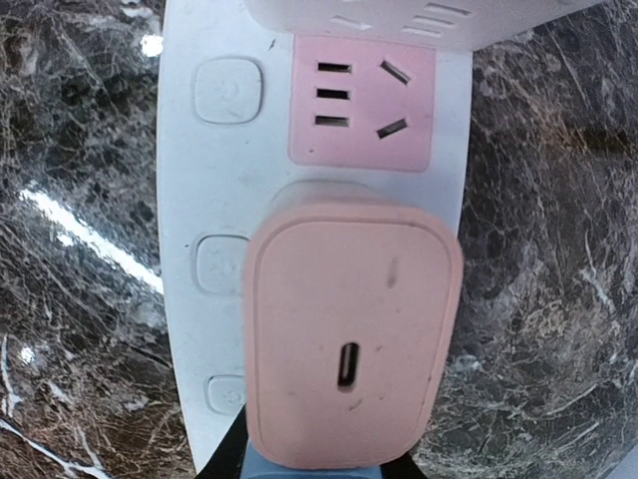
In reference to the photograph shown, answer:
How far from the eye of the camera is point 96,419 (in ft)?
0.431

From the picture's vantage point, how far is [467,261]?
11.8 cm

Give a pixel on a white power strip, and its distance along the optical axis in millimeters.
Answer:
(199,180), 78 millimeters

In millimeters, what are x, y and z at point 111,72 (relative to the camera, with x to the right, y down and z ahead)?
(-68, -57, 93)

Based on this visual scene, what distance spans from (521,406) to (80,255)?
218 mm

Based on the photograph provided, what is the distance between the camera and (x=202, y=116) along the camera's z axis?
7.4 centimetres

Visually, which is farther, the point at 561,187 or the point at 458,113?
the point at 561,187

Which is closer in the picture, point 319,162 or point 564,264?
point 319,162

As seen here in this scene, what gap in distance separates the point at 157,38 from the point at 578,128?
0.535 feet

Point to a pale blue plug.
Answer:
[263, 470]

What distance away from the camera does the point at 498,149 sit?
0.107 metres

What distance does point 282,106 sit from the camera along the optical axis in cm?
7.3

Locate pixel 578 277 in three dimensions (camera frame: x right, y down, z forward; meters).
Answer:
(0.124, 0.017, 0.124)

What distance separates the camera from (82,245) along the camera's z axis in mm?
109

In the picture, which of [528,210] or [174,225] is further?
[528,210]

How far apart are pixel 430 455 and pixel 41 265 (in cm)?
20.3

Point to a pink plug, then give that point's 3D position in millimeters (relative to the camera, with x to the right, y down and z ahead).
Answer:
(349, 329), at (5, 12, 46)

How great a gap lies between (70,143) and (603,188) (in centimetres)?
21.8

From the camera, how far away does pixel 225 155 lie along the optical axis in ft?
0.251

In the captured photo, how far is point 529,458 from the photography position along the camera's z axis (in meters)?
0.159

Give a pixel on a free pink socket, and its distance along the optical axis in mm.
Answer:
[361,100], 73 mm
